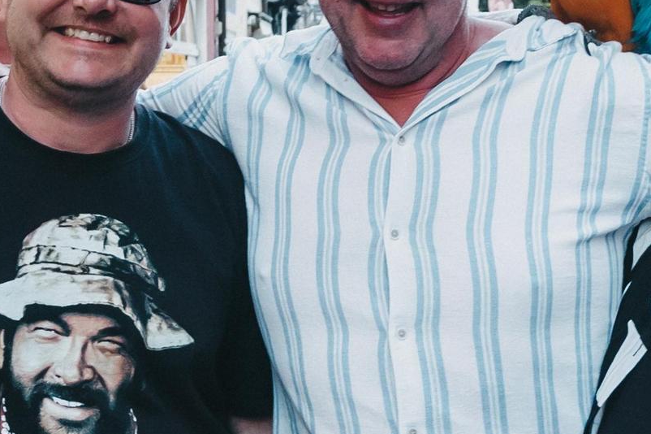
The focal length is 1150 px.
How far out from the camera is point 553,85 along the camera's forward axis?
6.36 feet

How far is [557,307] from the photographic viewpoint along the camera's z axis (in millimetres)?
1836

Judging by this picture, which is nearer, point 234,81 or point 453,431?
point 453,431

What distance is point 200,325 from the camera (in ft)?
6.09

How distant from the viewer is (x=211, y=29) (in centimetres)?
1462

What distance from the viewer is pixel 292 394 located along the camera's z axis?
76.4 inches

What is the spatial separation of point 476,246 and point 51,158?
0.69 metres

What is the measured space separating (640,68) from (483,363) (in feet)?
1.96

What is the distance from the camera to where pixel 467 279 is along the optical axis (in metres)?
1.83

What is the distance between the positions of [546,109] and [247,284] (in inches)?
23.2

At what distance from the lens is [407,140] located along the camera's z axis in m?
1.93

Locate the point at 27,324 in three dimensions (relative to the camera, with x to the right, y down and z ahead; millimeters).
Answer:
(-444, 160, 1764)

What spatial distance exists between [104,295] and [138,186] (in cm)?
19

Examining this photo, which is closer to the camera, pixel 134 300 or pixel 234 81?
pixel 134 300

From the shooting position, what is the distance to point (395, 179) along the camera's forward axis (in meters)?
1.91

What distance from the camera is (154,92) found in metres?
2.28

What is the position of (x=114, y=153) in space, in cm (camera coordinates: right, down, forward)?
(-34, -10, 189)

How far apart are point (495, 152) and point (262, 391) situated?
22.3 inches

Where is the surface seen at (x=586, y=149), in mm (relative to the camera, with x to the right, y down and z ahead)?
(431, -110, 1881)

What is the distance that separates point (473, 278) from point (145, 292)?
52cm
